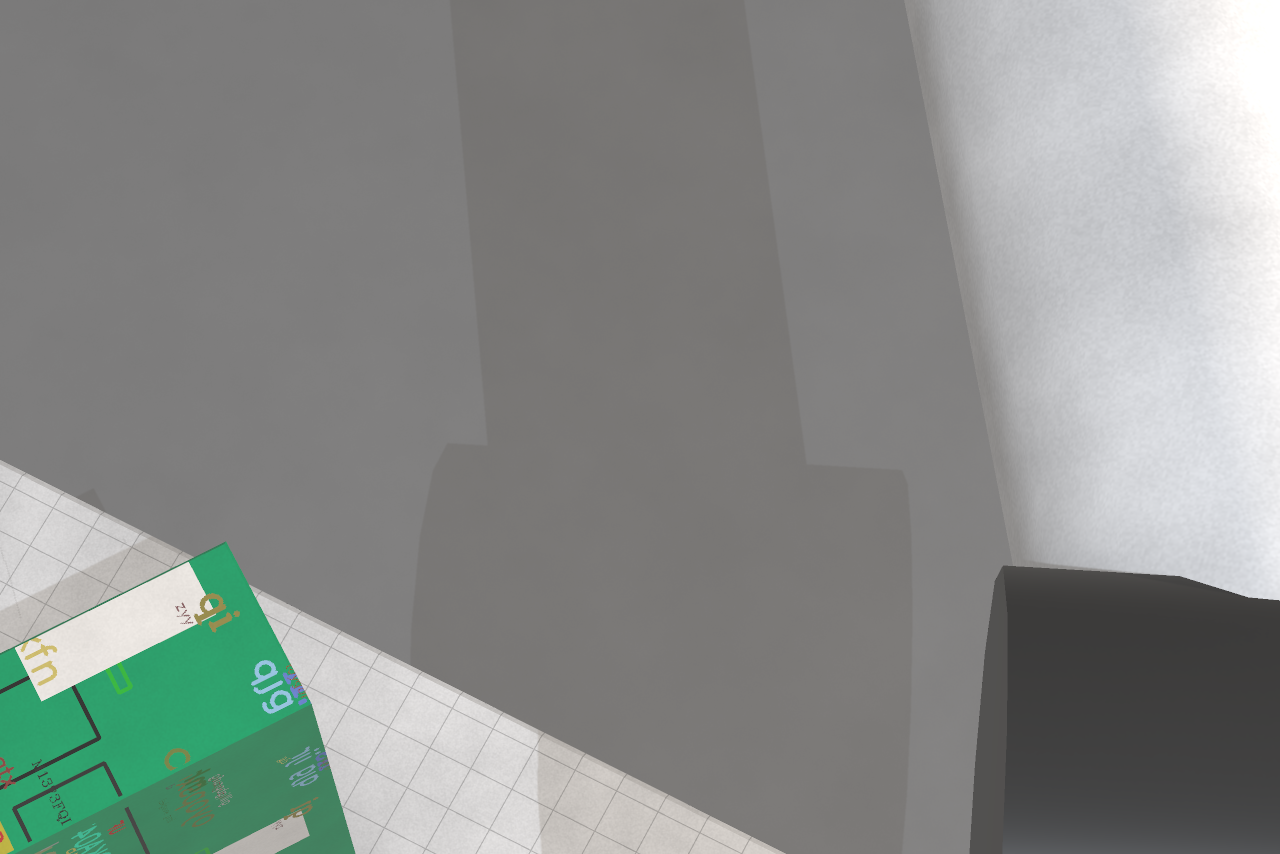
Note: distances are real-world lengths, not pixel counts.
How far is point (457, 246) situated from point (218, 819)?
0.925 metres

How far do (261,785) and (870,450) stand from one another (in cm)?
89.7

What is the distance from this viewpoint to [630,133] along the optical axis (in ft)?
6.767

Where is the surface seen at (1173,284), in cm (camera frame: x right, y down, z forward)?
(8.6, -2.3, 65.1)

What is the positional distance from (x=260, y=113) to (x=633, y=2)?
20.1 centimetres

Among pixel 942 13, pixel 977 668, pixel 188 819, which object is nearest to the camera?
pixel 942 13

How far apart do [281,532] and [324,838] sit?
79.0 centimetres

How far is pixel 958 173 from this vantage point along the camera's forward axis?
701 millimetres

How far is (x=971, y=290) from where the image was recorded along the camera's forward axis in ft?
2.272

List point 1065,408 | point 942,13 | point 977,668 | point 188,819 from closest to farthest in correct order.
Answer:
point 1065,408
point 942,13
point 188,819
point 977,668

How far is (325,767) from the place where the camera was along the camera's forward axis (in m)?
1.146

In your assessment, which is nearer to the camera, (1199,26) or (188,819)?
(1199,26)

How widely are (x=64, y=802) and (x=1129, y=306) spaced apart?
0.503 metres

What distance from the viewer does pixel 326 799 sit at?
1.171m

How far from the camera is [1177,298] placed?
25.56 inches

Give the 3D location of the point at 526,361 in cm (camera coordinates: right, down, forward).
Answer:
(-5.7, -3.3, 201.7)

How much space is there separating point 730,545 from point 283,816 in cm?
82.9

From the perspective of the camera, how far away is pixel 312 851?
3.962 ft

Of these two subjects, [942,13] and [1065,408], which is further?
[942,13]

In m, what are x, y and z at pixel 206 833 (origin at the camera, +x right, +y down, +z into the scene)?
(-0.123, 0.115, 1.144)

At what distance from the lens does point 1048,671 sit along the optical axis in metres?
0.596

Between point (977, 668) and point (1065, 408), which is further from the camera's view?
point (977, 668)

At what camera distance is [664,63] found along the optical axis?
207.7 cm
